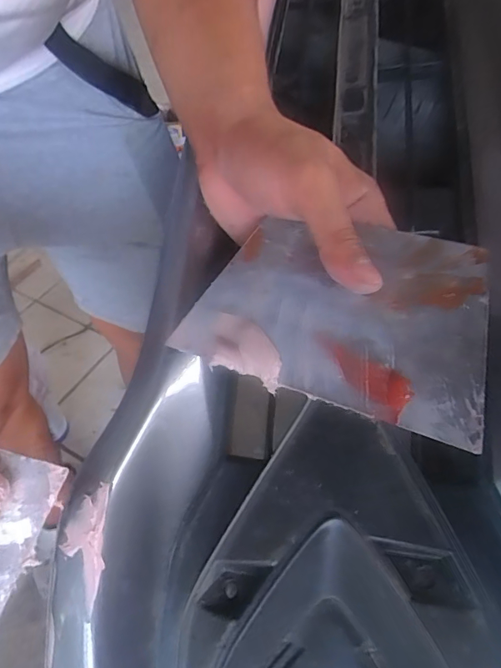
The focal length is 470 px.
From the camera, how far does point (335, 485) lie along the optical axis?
0.784ft

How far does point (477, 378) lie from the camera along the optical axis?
0.194 m

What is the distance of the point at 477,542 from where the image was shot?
231 mm

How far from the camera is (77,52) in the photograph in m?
0.407

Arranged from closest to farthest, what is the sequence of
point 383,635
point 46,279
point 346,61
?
1. point 383,635
2. point 346,61
3. point 46,279

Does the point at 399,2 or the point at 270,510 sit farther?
the point at 399,2

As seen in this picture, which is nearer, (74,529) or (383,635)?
(74,529)

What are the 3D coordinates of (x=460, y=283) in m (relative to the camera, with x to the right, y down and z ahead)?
(0.097, -0.023, 0.219)

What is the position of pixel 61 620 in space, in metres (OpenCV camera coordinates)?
(-0.086, 0.130, 0.207)

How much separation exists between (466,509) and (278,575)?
0.330ft

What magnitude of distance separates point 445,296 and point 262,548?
15.4 centimetres

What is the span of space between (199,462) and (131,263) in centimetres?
32.9

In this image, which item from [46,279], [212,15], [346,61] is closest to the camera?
[212,15]

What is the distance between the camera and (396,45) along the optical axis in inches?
15.75

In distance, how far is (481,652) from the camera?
22.4cm

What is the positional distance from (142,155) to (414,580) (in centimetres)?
42.6

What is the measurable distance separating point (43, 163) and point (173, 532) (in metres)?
0.342

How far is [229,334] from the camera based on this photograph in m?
0.225

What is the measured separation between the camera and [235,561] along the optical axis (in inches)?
9.66

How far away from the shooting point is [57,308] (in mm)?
1386

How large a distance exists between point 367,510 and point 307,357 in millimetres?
87

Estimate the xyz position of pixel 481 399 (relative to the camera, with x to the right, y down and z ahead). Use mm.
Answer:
(92, 27, 190)

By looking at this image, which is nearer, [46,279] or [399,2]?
[399,2]
